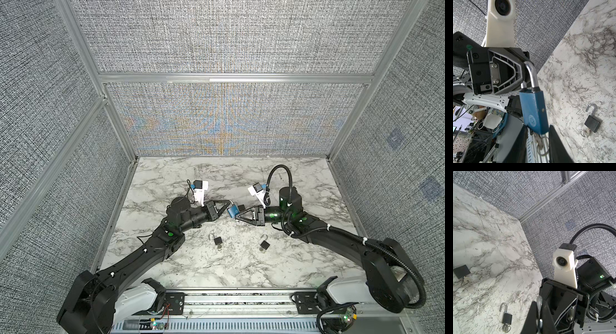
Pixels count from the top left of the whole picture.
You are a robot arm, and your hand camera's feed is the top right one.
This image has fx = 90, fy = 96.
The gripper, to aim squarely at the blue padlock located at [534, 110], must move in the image up.
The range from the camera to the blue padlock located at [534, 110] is 8.0 cm.
